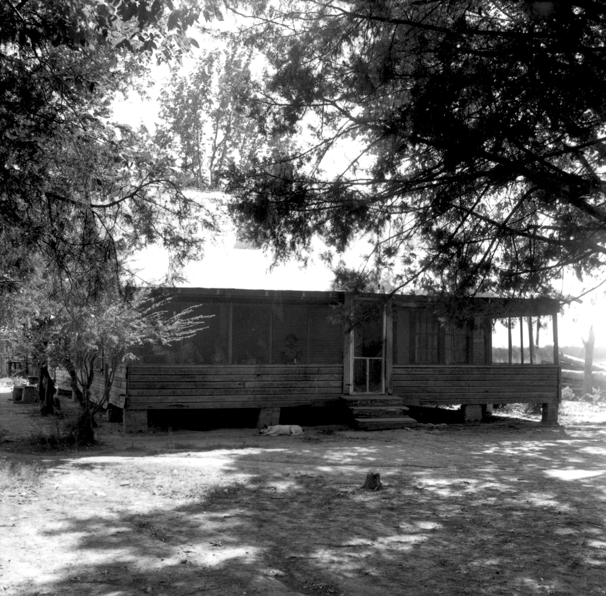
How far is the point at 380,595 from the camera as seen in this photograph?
5.07m

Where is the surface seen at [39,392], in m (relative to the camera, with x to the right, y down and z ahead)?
(-7.22, 2.58, 18.86)

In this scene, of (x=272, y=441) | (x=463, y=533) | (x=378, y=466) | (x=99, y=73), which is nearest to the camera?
(x=463, y=533)

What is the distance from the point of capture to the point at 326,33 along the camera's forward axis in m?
7.48

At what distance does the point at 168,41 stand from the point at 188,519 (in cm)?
564

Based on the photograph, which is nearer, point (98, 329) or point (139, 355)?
point (98, 329)

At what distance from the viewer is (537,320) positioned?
417 inches

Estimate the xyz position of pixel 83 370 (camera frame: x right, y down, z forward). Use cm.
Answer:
(-439, 145, 1379)

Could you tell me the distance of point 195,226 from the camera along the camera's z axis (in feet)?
26.7

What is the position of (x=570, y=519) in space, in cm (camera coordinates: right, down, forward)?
(291, 241, 749)

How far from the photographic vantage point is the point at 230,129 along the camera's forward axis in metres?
37.3

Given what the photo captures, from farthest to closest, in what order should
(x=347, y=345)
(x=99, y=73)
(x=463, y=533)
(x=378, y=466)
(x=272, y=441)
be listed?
(x=347, y=345) > (x=272, y=441) > (x=378, y=466) > (x=99, y=73) > (x=463, y=533)

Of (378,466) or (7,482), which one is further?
(378,466)

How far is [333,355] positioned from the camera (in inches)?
807

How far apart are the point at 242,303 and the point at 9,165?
9.97 m

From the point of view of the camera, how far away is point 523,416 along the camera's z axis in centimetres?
2141

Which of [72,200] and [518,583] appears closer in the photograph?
[518,583]

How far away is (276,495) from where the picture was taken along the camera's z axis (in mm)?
8531

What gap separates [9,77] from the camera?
681 centimetres

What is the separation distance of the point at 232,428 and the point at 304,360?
12.7 ft

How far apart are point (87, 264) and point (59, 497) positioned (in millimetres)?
2749

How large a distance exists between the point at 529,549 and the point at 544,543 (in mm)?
284

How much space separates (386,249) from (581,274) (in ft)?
8.66
